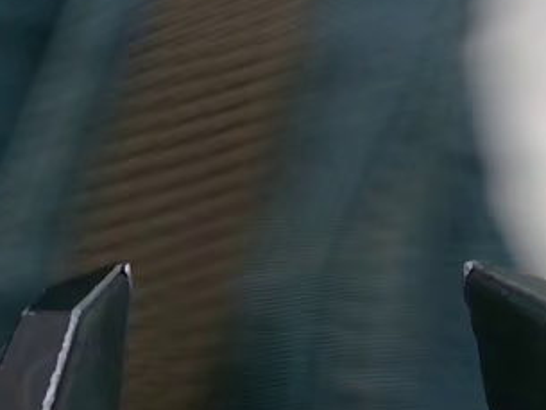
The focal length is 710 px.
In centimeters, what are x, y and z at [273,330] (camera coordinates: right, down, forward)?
(0.0, 2.2, 12.7)

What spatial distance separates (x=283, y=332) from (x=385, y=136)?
5.9cm

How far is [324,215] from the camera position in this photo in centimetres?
14.4

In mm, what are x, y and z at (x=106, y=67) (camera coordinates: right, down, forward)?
(-33, -27, 140)

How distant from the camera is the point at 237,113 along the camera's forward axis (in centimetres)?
14.8

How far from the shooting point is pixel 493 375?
0.09 m

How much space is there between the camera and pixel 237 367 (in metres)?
0.12

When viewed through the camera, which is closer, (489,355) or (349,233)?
(489,355)

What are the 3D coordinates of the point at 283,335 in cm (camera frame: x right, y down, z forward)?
(0.2, 2.3, 12.7)

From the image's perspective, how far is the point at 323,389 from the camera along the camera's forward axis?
4.85 inches

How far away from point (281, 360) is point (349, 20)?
3.64 inches

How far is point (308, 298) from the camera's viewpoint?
132 millimetres

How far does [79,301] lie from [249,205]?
65 millimetres

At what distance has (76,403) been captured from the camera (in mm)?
69

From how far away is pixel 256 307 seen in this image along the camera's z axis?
12.8cm

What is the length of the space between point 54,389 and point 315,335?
7.0cm

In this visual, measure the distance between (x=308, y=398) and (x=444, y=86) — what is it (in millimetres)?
97

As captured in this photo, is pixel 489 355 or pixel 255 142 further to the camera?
pixel 255 142

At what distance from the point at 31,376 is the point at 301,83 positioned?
10.8cm

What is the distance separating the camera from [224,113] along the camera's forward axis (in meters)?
0.15
